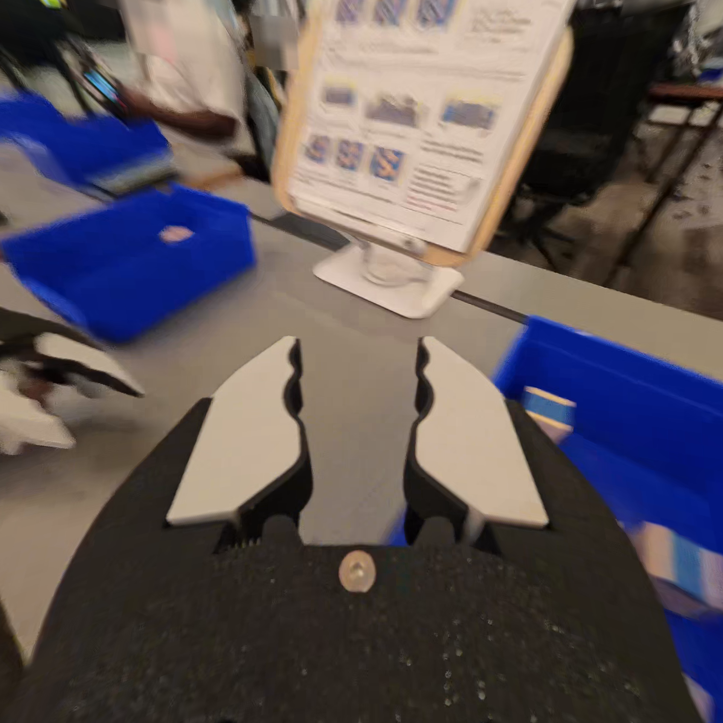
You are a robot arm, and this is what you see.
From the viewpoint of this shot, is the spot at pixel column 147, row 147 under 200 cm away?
Yes
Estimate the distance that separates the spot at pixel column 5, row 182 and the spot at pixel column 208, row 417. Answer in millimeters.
1281 mm
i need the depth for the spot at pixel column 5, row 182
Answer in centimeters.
82.0 cm
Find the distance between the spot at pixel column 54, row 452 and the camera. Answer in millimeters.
319 mm
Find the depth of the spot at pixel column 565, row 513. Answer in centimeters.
6.2 cm
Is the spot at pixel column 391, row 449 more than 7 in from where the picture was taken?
Yes
